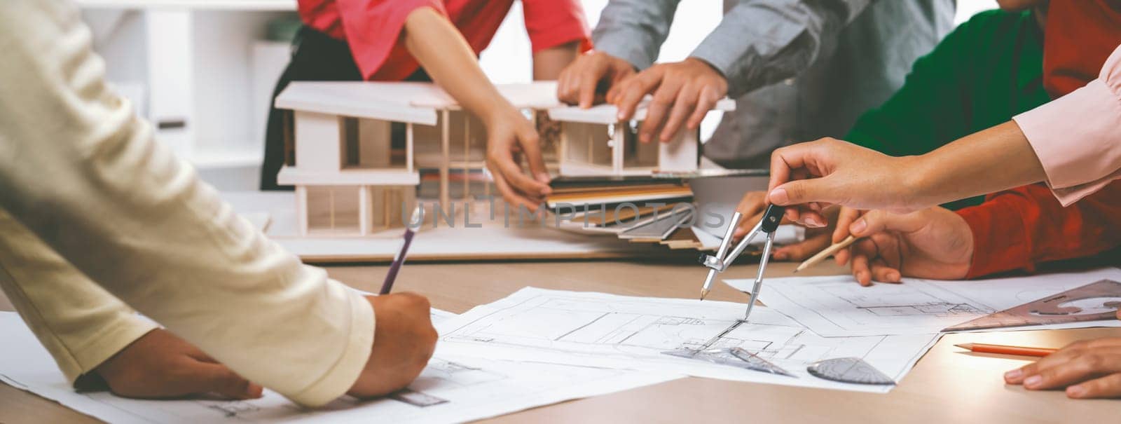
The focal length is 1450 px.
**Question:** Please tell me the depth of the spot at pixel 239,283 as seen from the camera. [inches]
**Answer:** 45.3 inches.

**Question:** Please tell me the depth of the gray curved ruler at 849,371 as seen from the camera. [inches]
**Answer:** 54.2 inches.

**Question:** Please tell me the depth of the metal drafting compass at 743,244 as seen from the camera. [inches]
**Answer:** 63.5 inches.

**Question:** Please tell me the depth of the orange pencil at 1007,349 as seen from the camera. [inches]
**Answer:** 56.9 inches.

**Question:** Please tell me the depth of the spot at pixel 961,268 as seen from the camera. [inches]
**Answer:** 71.2 inches.

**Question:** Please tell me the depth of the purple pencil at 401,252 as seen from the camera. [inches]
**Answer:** 54.0 inches.

